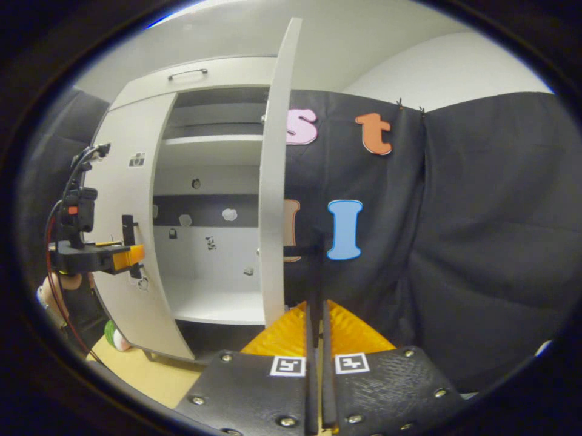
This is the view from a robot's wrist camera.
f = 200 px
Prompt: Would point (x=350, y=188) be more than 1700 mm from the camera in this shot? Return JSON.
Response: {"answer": false}

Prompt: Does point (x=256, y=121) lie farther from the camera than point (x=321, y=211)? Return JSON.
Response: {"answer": false}

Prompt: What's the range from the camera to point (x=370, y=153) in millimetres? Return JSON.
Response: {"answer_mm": 808}

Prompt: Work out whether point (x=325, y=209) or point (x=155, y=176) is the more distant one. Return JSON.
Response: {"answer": "point (x=325, y=209)"}

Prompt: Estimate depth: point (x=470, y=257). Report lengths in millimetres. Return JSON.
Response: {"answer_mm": 473}

